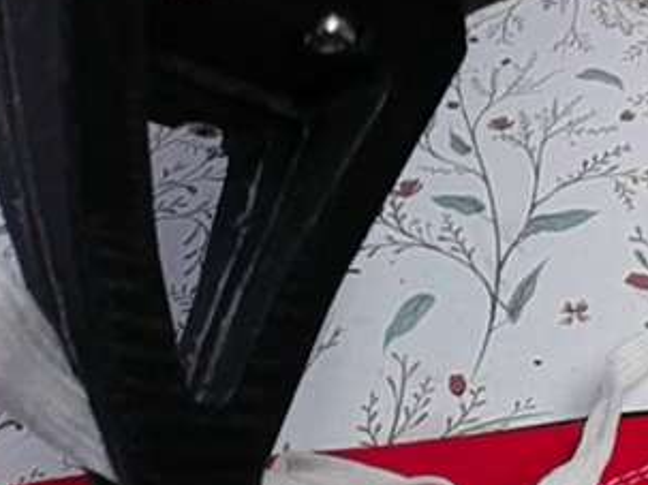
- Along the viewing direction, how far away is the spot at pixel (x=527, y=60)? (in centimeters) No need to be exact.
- 36 cm.
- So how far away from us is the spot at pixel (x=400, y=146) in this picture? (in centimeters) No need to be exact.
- 10 cm.
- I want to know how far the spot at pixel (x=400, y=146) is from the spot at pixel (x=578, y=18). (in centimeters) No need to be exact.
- 33 cm.
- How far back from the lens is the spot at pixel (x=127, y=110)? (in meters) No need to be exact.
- 0.07 m.
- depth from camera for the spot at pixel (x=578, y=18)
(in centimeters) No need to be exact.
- 38 cm.
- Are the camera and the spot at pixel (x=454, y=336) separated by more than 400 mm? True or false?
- False.
